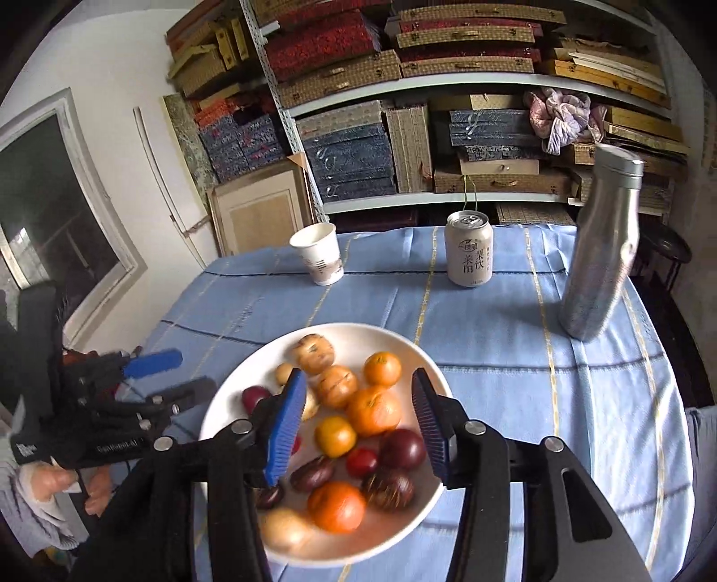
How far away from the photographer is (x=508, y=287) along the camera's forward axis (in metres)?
0.338

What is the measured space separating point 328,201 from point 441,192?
1.807ft

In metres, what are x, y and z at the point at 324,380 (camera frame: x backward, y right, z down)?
(-0.246, -0.033, 0.069)

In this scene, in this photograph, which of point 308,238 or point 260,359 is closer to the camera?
point 260,359

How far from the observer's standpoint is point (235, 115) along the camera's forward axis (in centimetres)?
112.0

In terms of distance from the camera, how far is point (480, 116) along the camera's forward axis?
2.714 feet

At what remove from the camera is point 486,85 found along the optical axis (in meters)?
0.797

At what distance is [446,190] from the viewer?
42.51 inches

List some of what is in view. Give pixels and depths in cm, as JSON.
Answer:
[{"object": "blue-clothed worktop", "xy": [516, 340], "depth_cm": 27.4}]

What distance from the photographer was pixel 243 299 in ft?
1.576

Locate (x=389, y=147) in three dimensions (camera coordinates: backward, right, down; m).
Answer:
(-1.048, 0.123, -0.681)

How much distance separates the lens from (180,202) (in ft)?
3.944

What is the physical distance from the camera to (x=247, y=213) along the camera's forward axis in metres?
1.290

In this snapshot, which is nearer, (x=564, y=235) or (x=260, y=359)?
(x=260, y=359)

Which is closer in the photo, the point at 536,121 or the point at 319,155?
the point at 536,121

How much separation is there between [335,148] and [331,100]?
9.25 inches

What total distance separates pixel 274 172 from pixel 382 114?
0.573 meters

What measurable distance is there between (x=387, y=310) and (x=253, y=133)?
1326 mm
